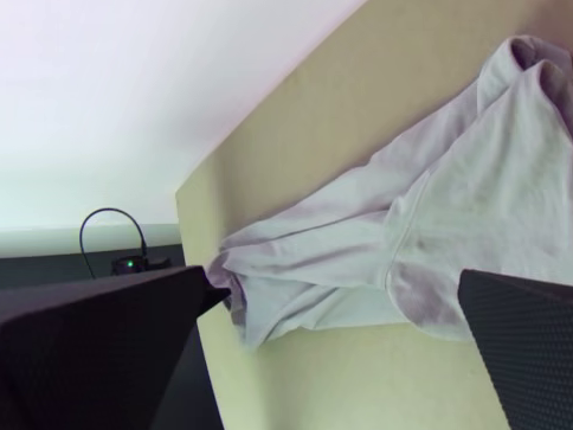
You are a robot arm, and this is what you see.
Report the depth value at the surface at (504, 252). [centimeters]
approximately 25.6 centimeters
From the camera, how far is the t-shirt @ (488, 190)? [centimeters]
approximately 25.3 centimeters
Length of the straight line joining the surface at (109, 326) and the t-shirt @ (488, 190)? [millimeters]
approximately 253 millimeters
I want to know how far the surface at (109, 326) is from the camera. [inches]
approximately 2.8 inches
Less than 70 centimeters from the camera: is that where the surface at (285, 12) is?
yes
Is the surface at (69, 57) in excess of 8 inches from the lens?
yes
